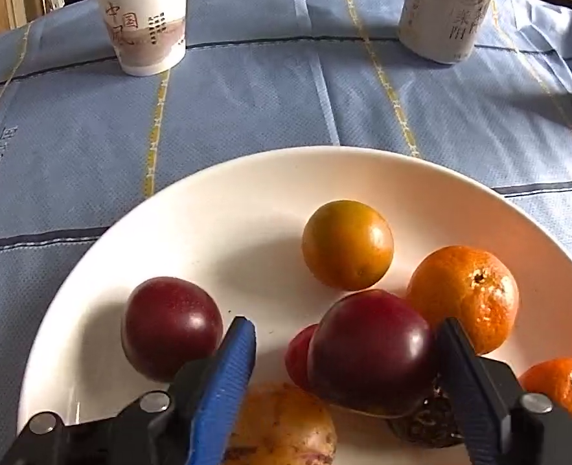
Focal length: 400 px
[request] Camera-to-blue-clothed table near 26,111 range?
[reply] 9.7 inches
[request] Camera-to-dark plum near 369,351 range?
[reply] 3.9 inches
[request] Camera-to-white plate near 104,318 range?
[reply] 5.9 inches
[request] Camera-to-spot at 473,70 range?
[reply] 11.1 inches
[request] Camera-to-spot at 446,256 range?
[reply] 5.7 inches
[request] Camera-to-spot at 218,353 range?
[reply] 4.1 inches
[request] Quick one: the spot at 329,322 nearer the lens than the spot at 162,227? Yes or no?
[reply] yes
